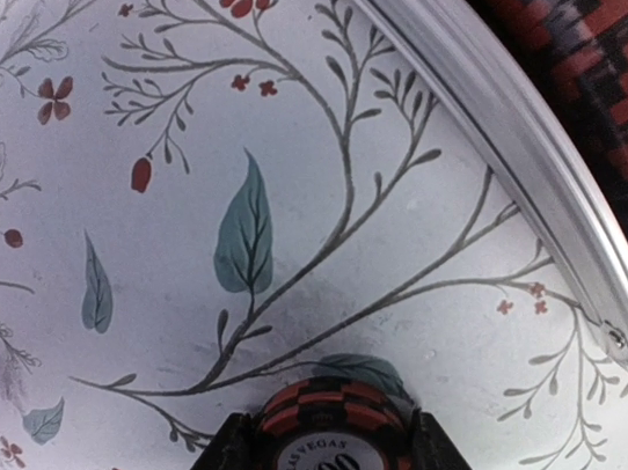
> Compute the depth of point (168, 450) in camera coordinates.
It's roughly 100 millimeters from the lens.
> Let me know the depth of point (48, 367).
It's 99 millimeters away.
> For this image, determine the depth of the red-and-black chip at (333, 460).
That's 81 millimeters.
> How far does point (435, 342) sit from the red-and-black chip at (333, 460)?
~37 millimeters
